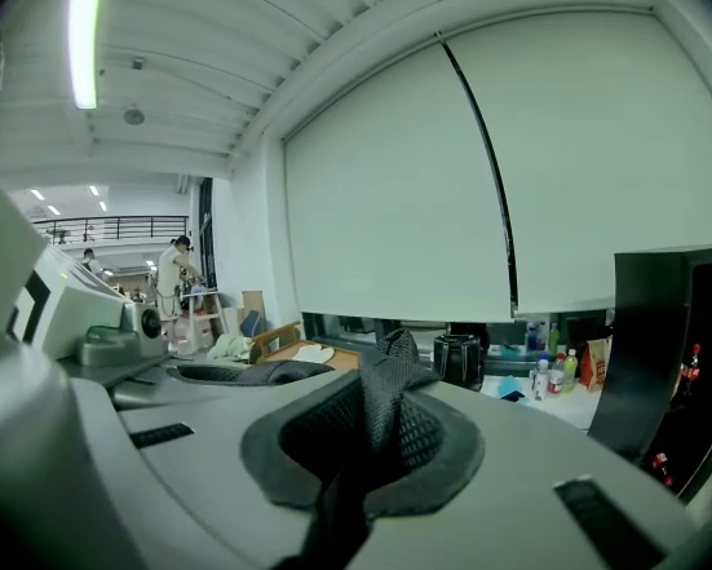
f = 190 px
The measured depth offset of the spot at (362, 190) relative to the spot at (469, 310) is 294 mm.
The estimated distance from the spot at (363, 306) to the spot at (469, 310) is 660 mm.
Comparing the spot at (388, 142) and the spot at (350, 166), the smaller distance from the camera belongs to the spot at (388, 142).
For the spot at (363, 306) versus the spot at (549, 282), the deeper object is the spot at (363, 306).
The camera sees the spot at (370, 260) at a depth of 1203 mm.
